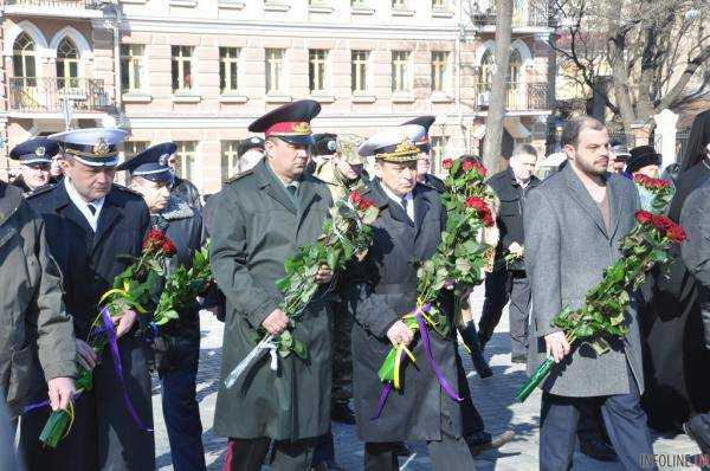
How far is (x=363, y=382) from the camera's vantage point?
6.06 meters

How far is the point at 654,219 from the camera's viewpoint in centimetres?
561

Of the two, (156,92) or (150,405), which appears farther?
(156,92)

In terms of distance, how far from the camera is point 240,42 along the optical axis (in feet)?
115

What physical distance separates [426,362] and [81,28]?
2870cm

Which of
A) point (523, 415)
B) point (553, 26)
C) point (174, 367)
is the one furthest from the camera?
point (553, 26)

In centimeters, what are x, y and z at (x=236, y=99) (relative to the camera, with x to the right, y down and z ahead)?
(-396, -451, 3509)

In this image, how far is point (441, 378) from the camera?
6.01 metres

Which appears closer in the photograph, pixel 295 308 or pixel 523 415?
pixel 295 308

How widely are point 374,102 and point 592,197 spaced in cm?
3262

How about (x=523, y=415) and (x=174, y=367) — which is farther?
(x=523, y=415)

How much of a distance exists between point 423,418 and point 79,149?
2.41 meters

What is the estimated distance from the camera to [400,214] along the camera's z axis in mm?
6105

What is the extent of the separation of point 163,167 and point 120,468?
7.07ft

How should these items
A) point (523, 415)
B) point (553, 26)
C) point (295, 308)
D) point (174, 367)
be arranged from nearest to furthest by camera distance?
point (295, 308) < point (174, 367) < point (523, 415) < point (553, 26)

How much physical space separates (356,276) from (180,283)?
1061 mm

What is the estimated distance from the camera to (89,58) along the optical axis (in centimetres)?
3272

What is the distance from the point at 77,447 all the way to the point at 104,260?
976 mm

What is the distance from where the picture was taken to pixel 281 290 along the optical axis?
218 inches

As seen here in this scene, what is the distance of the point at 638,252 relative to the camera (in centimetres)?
570

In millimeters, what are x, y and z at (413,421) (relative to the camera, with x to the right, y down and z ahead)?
(333, 1060, 5992)

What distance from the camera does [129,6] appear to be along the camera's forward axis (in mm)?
32906

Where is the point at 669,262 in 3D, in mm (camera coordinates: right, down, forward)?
(1771, 150, 5941)
